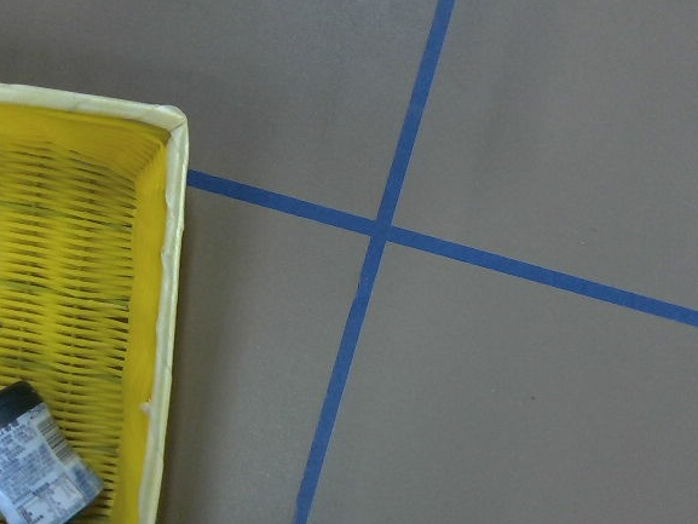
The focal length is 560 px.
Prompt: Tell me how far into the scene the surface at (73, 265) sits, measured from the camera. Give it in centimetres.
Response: 32.6 centimetres

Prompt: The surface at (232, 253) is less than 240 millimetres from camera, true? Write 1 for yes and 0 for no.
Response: 0

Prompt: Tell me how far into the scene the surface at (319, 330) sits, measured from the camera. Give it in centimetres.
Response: 35.3 centimetres

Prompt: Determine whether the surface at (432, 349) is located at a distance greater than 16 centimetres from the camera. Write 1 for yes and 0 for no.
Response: 1

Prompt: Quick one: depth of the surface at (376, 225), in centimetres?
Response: 35.3 centimetres

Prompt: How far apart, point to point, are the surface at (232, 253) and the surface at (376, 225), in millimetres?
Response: 91 millimetres

